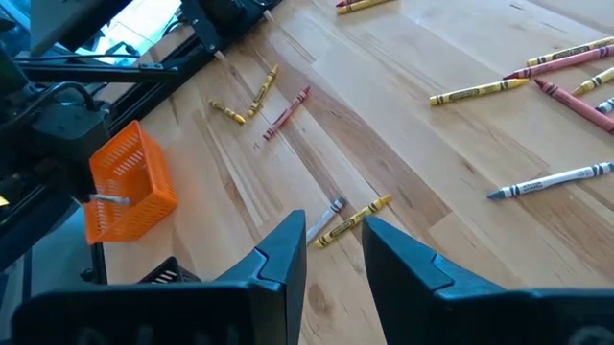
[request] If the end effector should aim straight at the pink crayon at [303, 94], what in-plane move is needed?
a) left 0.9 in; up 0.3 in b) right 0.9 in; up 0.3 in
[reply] a
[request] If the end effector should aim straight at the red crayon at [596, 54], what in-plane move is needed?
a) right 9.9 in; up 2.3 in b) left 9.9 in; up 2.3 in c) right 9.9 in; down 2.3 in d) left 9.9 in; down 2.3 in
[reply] a
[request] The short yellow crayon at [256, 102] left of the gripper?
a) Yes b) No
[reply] a
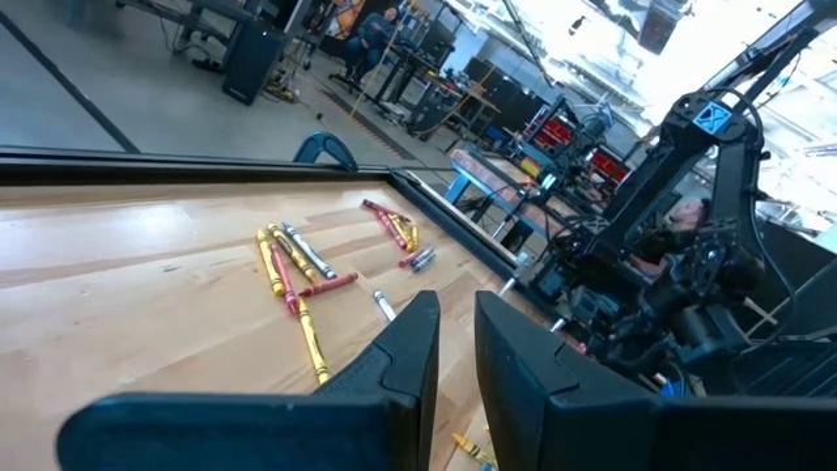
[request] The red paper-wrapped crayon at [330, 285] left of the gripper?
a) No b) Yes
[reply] b
